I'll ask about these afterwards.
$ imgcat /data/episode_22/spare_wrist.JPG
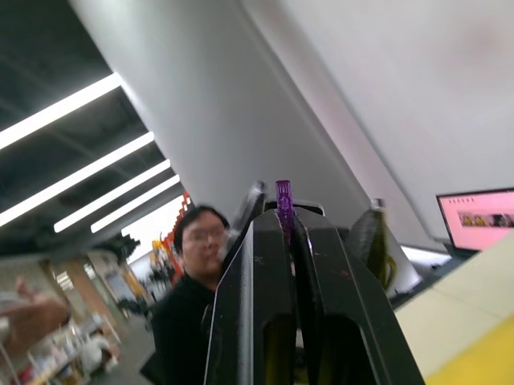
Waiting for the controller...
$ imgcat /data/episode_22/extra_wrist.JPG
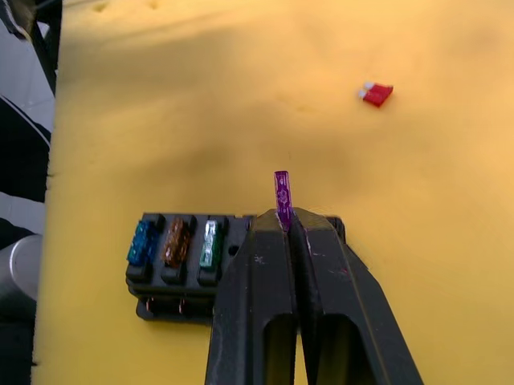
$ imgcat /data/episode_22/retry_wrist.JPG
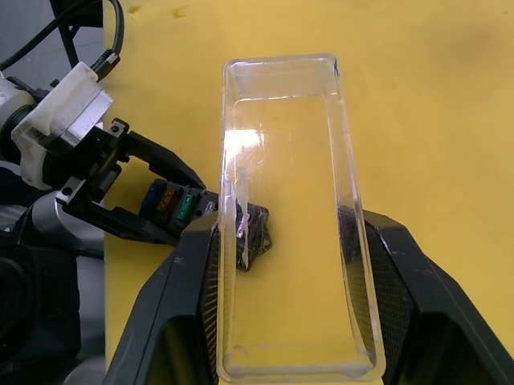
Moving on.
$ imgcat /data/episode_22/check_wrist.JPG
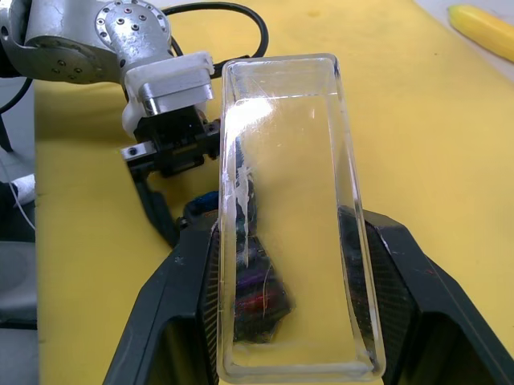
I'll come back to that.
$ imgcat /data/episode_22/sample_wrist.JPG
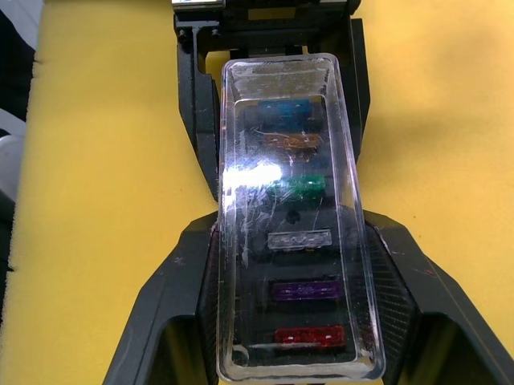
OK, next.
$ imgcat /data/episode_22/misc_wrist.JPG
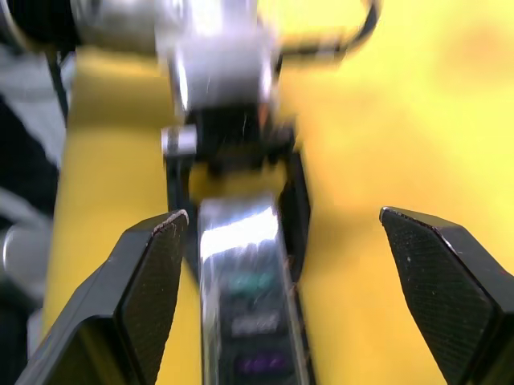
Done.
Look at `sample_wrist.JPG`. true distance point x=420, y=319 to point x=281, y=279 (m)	0.03
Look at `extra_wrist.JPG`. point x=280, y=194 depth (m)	0.11
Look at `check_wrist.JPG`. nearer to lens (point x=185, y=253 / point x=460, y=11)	point x=185, y=253
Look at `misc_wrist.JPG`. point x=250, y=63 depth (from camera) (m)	0.12
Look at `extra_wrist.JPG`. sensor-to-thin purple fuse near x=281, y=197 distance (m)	0.11
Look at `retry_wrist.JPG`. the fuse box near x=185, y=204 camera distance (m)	0.22
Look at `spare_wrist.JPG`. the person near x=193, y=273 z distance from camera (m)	0.93
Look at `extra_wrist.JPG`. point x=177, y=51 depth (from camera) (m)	0.25
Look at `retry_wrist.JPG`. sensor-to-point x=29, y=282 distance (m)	0.31
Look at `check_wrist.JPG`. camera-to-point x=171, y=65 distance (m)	0.18
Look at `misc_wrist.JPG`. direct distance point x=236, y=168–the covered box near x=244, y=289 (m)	0.09
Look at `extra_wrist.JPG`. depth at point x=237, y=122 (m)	0.20
